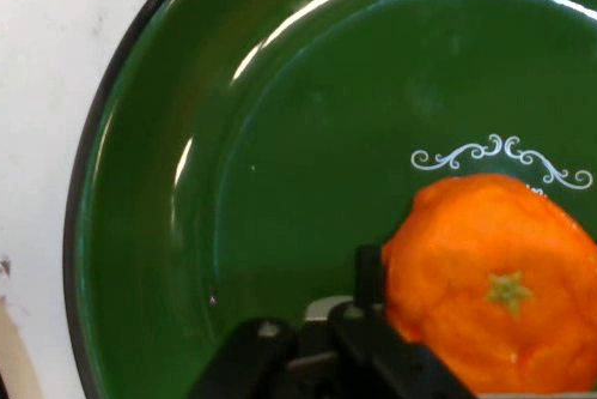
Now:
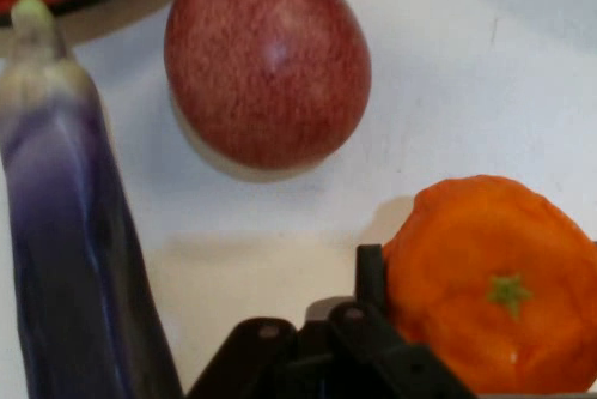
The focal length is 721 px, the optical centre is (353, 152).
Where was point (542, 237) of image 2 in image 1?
moved
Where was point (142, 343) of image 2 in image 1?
out of view
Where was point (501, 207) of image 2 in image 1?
moved
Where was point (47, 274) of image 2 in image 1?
out of view
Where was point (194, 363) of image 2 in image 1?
out of view
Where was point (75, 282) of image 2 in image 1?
out of view
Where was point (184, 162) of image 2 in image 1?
out of view
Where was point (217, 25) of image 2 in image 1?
out of view
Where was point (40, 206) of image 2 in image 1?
out of view
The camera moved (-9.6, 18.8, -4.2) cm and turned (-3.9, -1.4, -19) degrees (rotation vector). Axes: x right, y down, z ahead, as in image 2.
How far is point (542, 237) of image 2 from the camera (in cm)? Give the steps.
In image 1: it moved, so can't triangulate
Depth: about 15.8 cm
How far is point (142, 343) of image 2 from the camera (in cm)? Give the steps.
In image 1: out of view, so can't triangulate
Depth: about 23.0 cm
